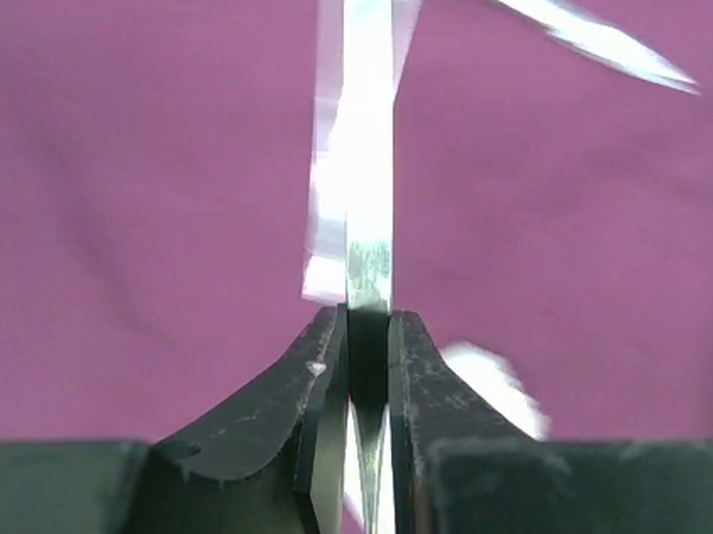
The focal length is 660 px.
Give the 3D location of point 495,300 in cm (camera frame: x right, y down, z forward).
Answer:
(6.1, 1.5, 28.6)

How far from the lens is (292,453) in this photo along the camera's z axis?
0.243 ft

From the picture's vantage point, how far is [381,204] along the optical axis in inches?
5.20

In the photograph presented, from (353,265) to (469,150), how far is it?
0.159 meters

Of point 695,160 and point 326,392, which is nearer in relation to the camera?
point 326,392

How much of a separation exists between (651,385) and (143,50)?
261 millimetres

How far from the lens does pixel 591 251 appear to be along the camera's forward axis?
0.936 ft

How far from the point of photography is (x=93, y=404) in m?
0.279

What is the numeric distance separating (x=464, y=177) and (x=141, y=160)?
0.427 feet

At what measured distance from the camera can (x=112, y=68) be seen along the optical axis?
25.7cm

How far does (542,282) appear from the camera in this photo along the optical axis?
0.939 feet

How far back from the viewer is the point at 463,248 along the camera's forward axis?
281mm

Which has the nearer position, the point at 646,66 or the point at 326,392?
the point at 326,392

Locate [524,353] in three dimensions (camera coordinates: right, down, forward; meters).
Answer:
(0.074, 0.038, 0.291)

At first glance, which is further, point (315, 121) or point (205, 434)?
point (315, 121)

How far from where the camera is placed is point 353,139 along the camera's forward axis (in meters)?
0.134

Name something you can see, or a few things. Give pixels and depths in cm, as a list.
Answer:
- tweezers (371, 170): 13.2 cm

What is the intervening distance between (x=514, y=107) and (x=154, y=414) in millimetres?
197
